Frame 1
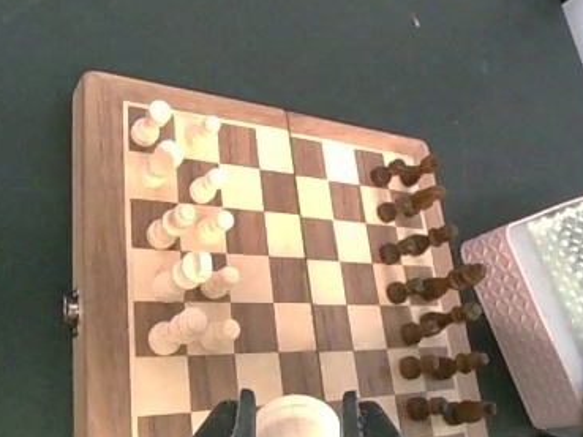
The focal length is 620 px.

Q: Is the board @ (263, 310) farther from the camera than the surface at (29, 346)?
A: yes
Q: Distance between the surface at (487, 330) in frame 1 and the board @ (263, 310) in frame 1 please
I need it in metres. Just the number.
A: 0.234
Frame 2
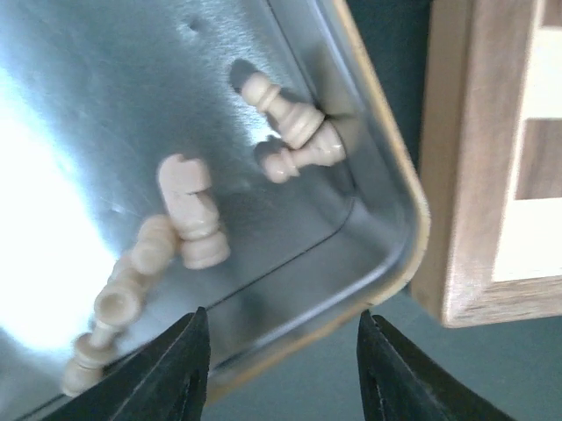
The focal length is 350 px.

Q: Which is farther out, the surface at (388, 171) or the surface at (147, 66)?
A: surface at (147, 66)
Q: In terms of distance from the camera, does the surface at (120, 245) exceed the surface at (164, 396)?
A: yes
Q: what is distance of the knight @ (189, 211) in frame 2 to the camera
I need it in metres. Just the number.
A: 0.121
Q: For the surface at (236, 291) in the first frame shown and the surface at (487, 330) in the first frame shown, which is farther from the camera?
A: surface at (487, 330) in the first frame shown
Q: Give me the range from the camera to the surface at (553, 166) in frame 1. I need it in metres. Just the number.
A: 0.675
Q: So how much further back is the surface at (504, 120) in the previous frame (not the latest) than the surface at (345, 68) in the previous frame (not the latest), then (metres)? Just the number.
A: 0.113
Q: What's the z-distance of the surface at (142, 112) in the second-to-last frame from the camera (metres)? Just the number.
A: 0.383
